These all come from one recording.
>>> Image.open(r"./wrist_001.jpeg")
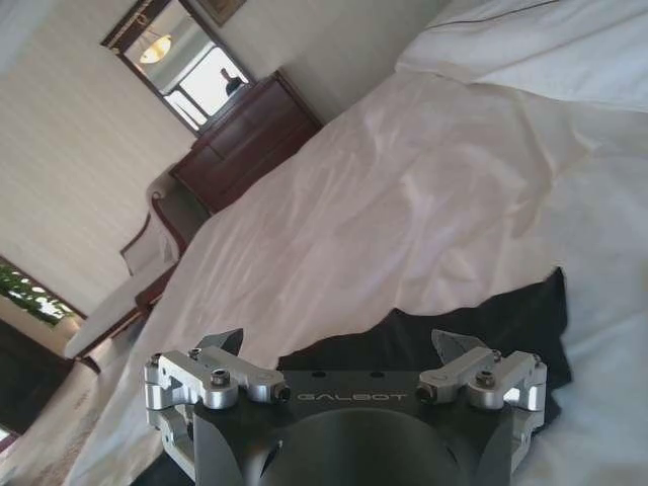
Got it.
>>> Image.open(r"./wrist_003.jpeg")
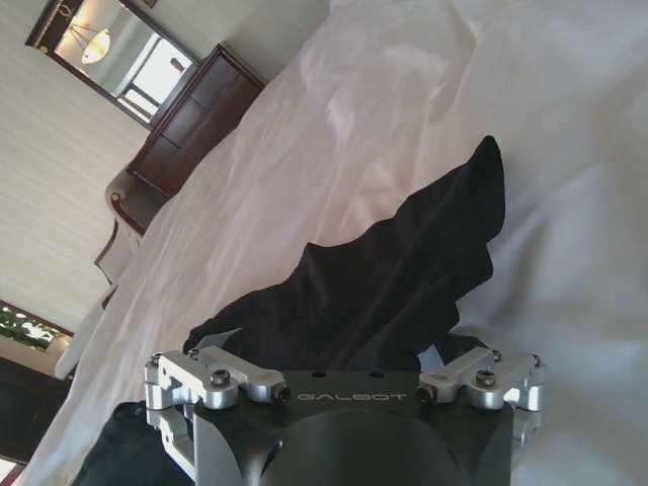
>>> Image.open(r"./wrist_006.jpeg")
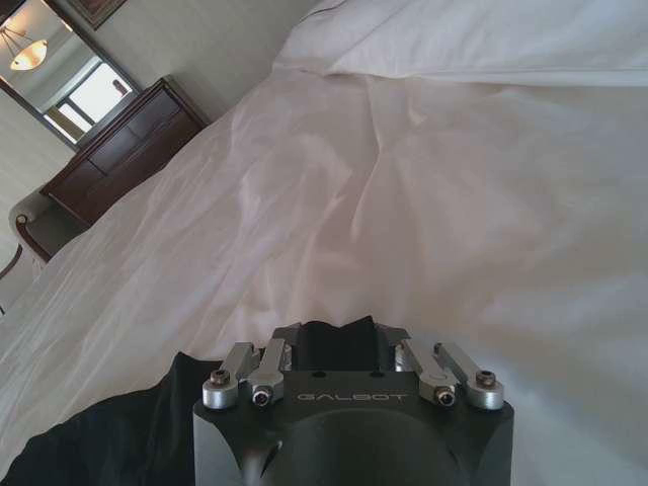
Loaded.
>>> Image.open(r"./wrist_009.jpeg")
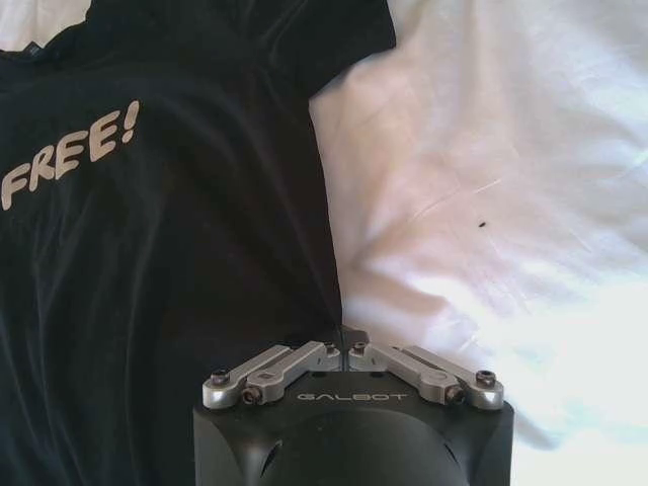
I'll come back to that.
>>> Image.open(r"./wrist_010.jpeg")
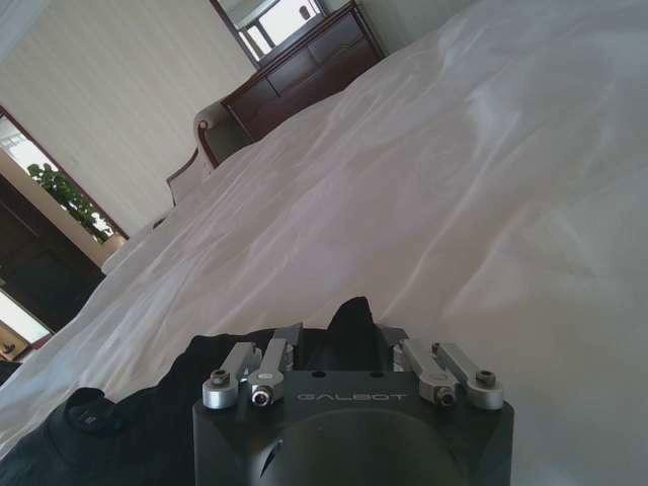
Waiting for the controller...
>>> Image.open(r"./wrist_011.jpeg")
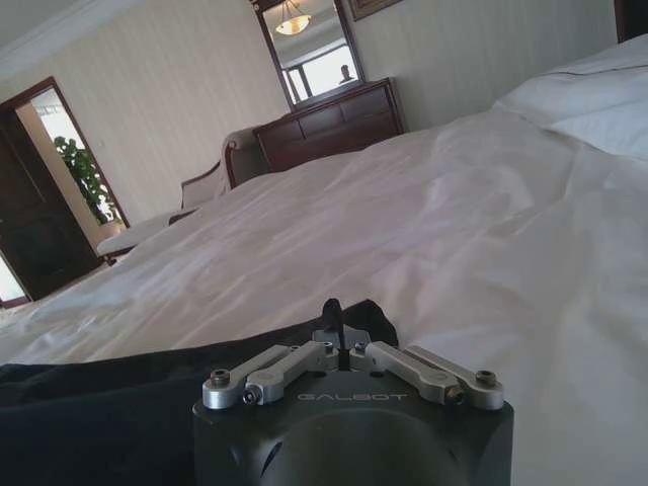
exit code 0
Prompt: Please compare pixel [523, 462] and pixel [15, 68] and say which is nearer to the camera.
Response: pixel [523, 462]

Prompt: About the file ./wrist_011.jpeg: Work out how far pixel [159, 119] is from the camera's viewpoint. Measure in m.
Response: roughly 3.95 metres

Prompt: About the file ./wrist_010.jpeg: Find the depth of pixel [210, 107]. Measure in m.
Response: roughly 2.84 metres

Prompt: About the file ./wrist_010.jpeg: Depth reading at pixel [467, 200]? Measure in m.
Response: roughly 0.30 metres

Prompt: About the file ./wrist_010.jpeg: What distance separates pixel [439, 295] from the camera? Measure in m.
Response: roughly 0.24 metres

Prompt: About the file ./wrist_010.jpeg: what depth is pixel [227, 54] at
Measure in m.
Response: roughly 3.18 metres

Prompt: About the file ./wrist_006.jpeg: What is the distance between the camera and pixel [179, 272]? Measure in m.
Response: roughly 0.49 metres

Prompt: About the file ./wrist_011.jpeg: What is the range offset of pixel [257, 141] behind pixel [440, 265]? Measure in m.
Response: roughly 2.90 metres

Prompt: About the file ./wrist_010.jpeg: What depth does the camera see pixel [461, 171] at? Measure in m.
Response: roughly 0.34 metres

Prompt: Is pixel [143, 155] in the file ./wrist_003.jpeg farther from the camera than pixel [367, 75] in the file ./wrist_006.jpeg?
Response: yes

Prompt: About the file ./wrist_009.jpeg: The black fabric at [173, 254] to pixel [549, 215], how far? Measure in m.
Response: roughly 0.24 metres

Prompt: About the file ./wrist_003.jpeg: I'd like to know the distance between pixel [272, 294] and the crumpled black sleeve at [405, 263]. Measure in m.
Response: roughly 0.19 metres

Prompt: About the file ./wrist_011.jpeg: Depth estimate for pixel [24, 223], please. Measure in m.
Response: roughly 4.34 metres

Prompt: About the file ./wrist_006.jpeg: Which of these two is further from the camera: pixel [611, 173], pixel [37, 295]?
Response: pixel [37, 295]

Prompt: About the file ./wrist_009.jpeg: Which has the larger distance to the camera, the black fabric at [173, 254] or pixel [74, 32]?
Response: pixel [74, 32]

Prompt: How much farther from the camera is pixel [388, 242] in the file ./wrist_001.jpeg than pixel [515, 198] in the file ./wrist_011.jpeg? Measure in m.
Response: 0.11 metres

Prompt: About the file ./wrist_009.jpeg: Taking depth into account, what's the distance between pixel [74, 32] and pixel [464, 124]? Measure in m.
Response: roughly 0.43 metres

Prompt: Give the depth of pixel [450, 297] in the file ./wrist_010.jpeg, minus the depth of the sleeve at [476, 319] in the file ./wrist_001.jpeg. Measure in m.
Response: -0.16 metres

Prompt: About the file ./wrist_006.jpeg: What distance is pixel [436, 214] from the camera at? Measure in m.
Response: roughly 0.24 metres

